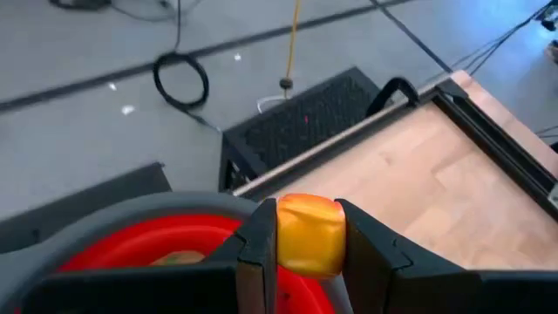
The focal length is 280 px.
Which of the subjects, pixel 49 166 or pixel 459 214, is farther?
pixel 49 166

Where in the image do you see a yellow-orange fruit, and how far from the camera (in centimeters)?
(307,234), 8.6 centimeters

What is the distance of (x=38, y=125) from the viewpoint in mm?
1279

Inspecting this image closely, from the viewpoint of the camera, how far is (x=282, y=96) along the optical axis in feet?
5.570

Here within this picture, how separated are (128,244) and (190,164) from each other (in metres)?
1.218

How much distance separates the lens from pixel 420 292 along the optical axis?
0.165 ft

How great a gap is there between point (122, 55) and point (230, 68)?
0.611 m

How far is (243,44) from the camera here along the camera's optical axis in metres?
1.868

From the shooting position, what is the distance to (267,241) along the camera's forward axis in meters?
0.071

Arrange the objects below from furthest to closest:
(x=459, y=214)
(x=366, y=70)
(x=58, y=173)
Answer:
(x=366, y=70) → (x=58, y=173) → (x=459, y=214)

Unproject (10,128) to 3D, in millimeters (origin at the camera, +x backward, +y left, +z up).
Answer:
(-1245, 1205, 139)

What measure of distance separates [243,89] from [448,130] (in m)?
1.269

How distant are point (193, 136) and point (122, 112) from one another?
377 mm

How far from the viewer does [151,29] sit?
175.5 cm

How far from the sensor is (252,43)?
1.894 meters

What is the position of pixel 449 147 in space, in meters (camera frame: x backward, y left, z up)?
(-0.563, -0.338, 0.024)

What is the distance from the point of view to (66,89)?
1.406 metres

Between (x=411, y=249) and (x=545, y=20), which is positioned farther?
(x=545, y=20)
